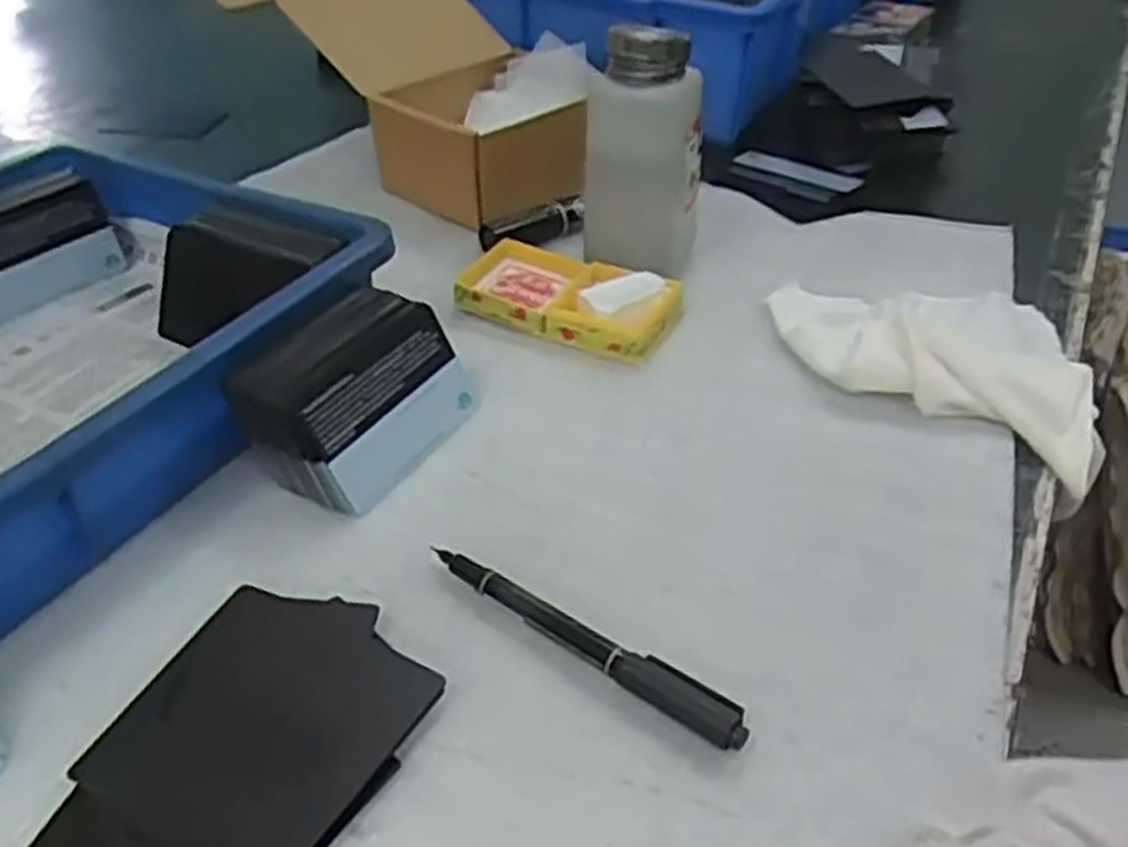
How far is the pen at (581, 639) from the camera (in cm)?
33.2
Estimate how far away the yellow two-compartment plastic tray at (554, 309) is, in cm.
50.5
